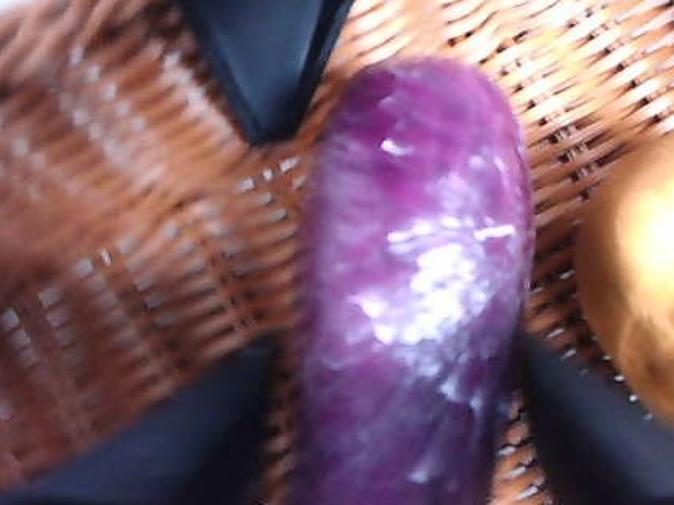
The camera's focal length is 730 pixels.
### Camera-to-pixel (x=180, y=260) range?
7.7 inches or so.

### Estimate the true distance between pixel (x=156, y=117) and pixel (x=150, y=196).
0.9 inches or so.

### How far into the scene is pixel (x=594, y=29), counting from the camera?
About 7.3 inches.

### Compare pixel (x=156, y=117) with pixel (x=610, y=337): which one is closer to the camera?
That would be pixel (x=610, y=337).

